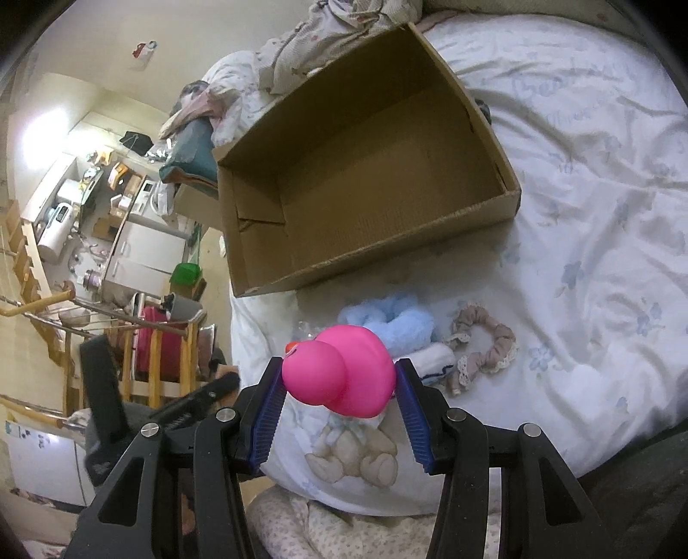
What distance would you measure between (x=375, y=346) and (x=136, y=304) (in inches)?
103.64

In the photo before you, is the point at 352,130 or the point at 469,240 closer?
the point at 469,240

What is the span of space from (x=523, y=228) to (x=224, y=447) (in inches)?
9.99

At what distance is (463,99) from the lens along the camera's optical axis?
13.7cm

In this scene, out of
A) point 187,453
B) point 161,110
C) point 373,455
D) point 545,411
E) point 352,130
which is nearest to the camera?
point 187,453

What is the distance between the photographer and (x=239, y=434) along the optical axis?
0.07 m

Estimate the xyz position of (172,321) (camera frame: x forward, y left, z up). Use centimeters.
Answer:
(161.9, 122.2, -16.9)

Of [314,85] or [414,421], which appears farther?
[314,85]

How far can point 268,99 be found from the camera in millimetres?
728

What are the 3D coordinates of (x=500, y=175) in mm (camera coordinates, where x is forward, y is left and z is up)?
(170, -129, 99)

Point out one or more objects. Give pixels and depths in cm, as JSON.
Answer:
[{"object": "pink rubber duck", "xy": [344, 376], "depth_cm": 10.5}, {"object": "cardboard box", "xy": [366, 189], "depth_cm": 28.4}]

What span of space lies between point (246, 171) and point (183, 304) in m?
1.73

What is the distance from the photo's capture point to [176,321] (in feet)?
5.34

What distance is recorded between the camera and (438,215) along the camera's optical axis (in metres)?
0.24

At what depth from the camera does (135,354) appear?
59.04 inches

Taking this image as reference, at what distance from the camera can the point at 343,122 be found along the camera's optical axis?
0.894 ft

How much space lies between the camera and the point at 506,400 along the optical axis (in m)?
0.16

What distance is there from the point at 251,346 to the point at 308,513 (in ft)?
0.91
